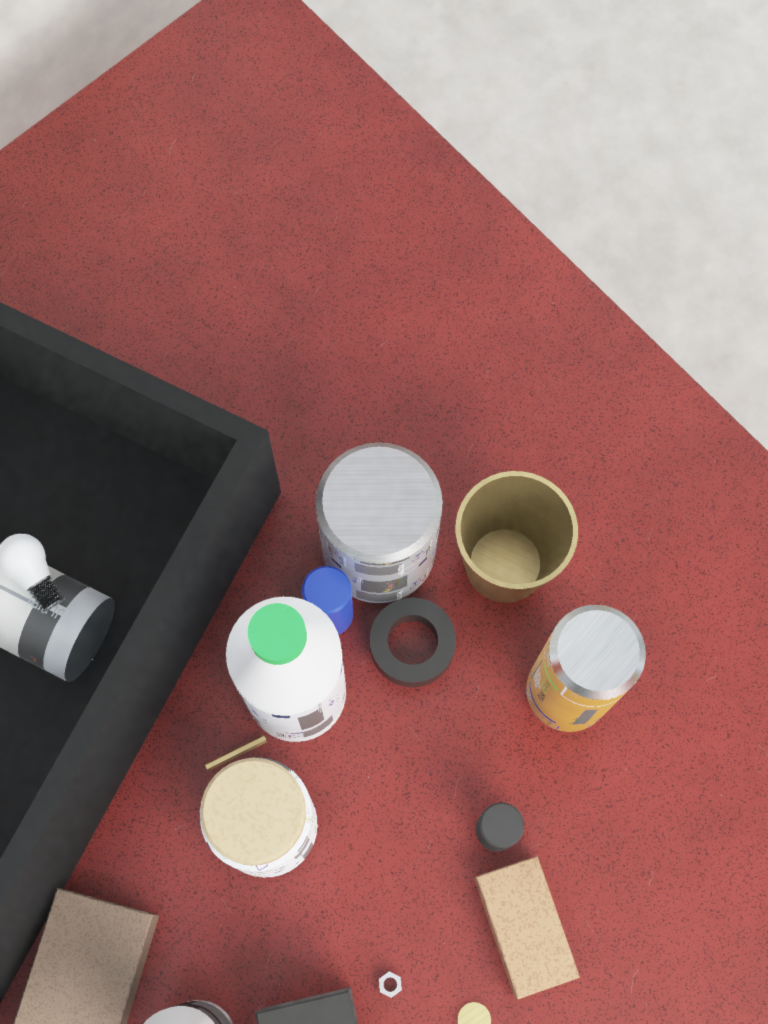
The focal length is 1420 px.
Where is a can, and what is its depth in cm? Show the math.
Location: (379, 520)
Edge pixels: (318, 522), (439, 522)
Apparent size = 439 - 318 = 121 px
True size ≈ 7.0 cm
Depth = focal length · true size / apparent size = 1420 · 7.0 / 121 = 82.1 cm
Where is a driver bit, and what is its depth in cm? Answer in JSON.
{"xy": [235, 753], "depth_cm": 89.0}
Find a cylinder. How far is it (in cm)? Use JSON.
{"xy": [330, 595], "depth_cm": 85.4}
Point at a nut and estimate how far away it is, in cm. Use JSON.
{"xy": [392, 992], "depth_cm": 84.7}
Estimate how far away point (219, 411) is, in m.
0.832
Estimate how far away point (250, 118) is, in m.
1.025
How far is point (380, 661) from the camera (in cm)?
89.2
